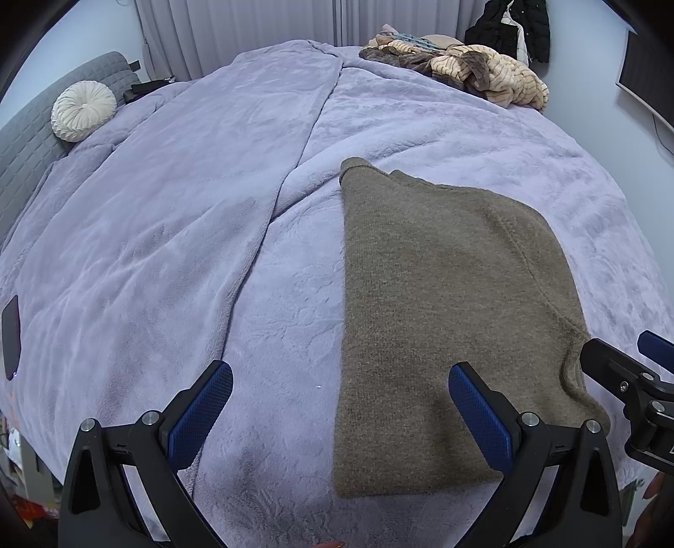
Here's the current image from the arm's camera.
- the lilac fleece cover at (190, 236) or the brown knitted sweater at (442, 304) farther away: the lilac fleece cover
- pixel (439, 201) or pixel (447, 326) farther away: pixel (439, 201)
- pixel (360, 72) or pixel (456, 287) farther away: pixel (360, 72)
- pixel (265, 323) or pixel (442, 347) farther away: pixel (265, 323)
- distance camera to pixel (296, 467): 13.9 cm
- the lilac fleece cover at (190, 236) → the brown knitted sweater at (442, 304) length: 24.8 cm
